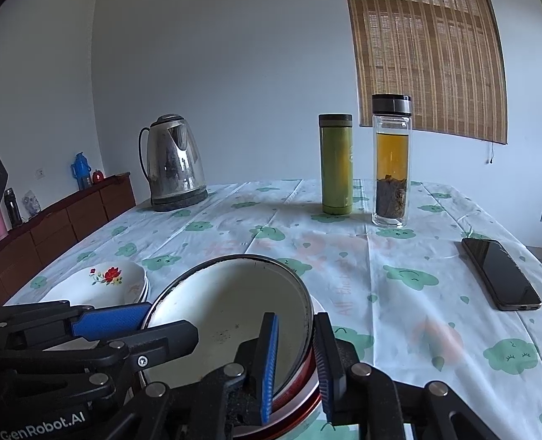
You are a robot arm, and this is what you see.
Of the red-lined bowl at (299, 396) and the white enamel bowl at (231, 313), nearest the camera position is the red-lined bowl.
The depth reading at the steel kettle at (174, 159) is 60 cm.
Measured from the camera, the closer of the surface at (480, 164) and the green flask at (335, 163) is the green flask at (335, 163).
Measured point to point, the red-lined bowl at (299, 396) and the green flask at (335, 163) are 40 cm apart.
